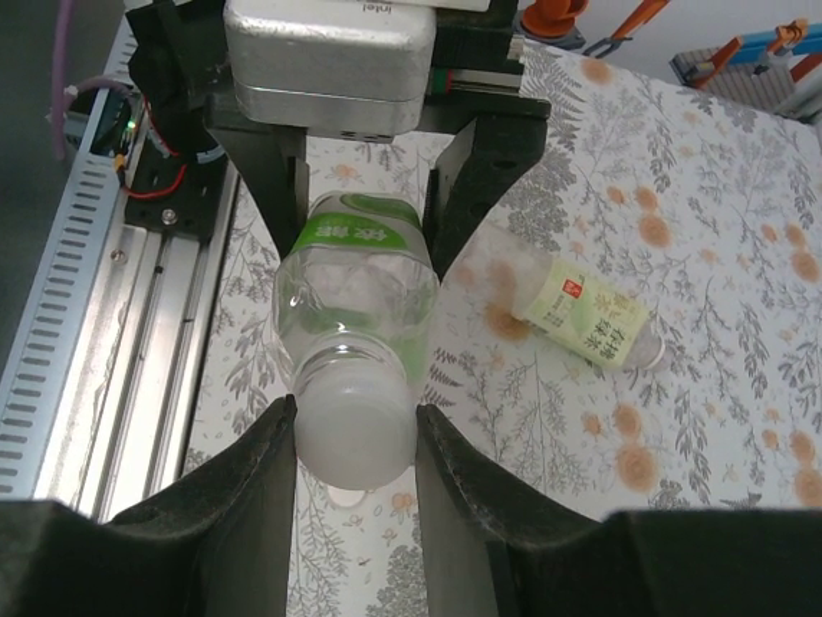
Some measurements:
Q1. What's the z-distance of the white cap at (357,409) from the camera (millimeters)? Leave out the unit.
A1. 140

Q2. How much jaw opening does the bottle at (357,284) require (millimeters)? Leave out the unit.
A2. 51

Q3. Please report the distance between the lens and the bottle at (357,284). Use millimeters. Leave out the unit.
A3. 182

